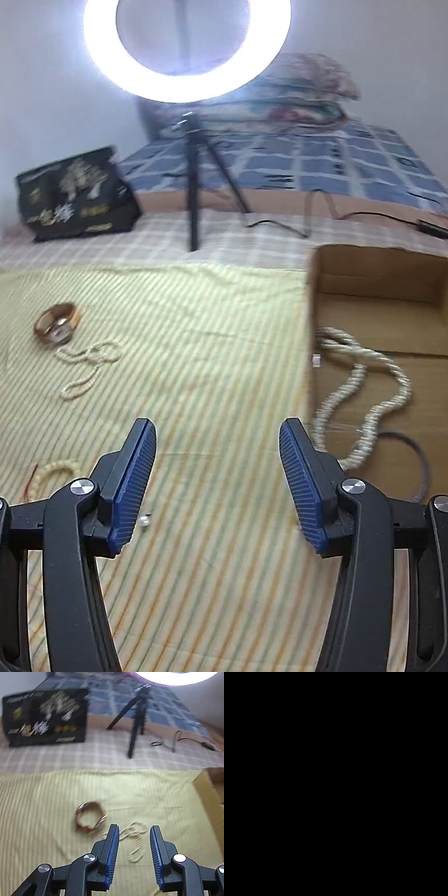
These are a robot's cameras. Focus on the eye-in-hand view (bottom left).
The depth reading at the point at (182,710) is 0.811 metres.
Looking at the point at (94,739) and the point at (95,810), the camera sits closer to the point at (95,810).
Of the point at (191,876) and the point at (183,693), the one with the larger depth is the point at (183,693).
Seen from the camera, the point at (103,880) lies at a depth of 0.063 metres.
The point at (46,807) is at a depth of 0.274 metres.
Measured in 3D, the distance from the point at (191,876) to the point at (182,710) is 1.003 metres.
